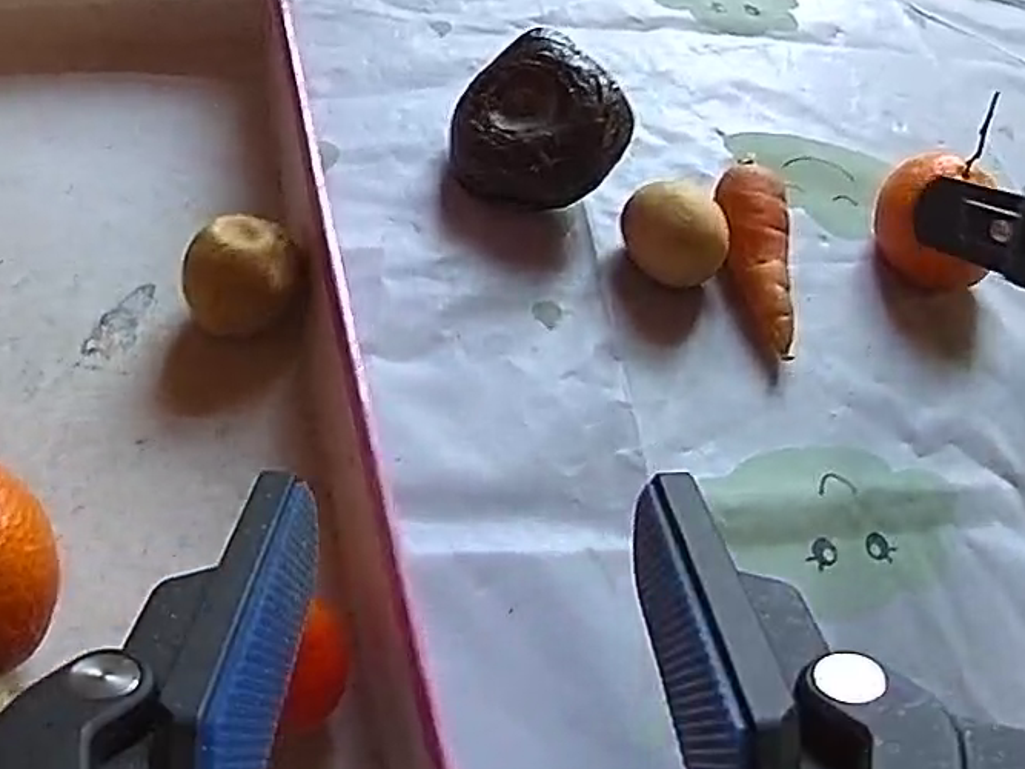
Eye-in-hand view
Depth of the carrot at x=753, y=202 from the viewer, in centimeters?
Roughly 24.1 cm
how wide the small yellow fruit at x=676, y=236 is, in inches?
Roughly 1.0 in
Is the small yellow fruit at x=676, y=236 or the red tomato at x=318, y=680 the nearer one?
The red tomato
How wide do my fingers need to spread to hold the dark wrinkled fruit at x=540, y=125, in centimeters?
Roughly 4.3 cm
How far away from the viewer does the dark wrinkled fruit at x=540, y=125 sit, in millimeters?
Roughly 239 mm
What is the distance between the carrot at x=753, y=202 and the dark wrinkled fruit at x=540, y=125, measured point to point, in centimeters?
Roughly 6.0 cm
